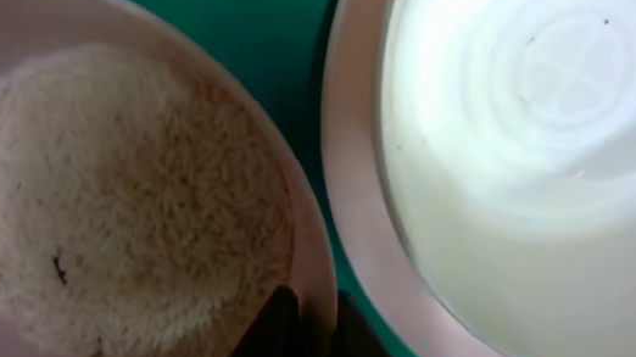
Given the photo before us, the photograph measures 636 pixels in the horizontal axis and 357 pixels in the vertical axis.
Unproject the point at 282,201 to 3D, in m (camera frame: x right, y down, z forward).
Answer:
(-0.010, 0.006, 0.106)

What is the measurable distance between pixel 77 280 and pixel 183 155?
0.173ft

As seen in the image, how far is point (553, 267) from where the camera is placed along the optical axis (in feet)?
0.396

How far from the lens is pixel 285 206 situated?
0.106 meters

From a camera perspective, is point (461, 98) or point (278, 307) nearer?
point (278, 307)

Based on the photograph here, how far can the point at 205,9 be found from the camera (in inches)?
4.01

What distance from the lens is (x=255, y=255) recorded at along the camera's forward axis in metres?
0.111

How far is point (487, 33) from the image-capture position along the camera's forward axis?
0.103 metres

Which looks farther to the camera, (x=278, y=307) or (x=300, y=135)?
(x=300, y=135)

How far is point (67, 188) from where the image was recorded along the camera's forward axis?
11.2cm

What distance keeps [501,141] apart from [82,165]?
11.8 cm

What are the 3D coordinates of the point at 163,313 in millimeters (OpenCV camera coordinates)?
(-46, 40, 118)

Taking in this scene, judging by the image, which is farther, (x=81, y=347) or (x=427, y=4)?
(x=81, y=347)

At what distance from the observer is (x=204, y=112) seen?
0.336ft

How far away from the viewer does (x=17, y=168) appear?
109mm

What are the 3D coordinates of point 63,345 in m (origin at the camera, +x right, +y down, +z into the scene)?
(-0.077, 0.051, 0.120)

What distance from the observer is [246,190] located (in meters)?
0.106

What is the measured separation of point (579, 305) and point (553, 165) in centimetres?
4.6

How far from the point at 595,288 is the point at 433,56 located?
88 millimetres

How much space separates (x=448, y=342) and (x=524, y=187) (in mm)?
51

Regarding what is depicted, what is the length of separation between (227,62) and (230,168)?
29 millimetres
